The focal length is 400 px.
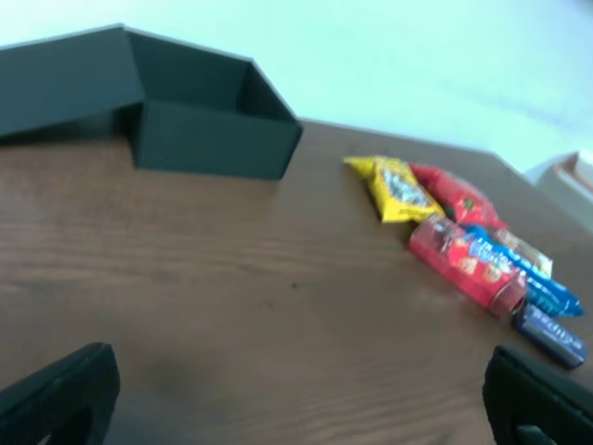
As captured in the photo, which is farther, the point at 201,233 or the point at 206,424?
the point at 201,233

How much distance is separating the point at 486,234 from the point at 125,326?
17.99 inches

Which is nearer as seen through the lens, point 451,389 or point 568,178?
point 451,389

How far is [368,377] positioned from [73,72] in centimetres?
41.4

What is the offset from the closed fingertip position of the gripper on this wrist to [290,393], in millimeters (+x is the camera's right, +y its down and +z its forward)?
(-4, 93, 202)

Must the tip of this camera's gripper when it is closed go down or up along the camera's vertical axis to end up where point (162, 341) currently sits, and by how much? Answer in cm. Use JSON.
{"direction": "down", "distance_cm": 5.3}

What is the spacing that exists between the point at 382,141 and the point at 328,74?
6.86 inches

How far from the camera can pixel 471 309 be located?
0.468 m

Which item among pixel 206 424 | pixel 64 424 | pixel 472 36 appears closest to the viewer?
pixel 64 424

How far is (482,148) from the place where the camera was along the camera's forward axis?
1.022m

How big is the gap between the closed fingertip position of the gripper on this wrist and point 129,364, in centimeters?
21.5

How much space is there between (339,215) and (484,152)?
680mm

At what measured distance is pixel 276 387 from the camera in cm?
29.7

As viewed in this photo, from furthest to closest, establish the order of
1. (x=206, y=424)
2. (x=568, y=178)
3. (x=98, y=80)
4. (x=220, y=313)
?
(x=568, y=178) → (x=98, y=80) → (x=220, y=313) → (x=206, y=424)

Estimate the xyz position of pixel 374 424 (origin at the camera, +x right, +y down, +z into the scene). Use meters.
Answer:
(0.060, 0.154, 0.305)

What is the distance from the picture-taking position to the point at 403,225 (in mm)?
559

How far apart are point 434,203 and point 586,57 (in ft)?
2.305

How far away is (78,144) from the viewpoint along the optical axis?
423 millimetres

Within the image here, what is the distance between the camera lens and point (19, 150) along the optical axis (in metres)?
0.382

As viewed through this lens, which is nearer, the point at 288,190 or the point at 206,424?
the point at 206,424

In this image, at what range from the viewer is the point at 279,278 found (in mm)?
385

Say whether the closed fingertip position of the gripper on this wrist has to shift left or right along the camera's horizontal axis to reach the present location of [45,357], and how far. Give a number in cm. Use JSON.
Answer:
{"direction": "left", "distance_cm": 15.8}

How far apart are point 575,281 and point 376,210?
0.365 metres

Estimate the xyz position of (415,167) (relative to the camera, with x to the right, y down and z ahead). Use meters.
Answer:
(0.198, -0.092, 0.667)

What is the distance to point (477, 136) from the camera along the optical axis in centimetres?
98.4

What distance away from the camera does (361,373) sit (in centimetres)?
33.6

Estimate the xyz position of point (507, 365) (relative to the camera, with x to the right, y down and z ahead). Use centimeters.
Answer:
(4.5, 3.1, 8.5)
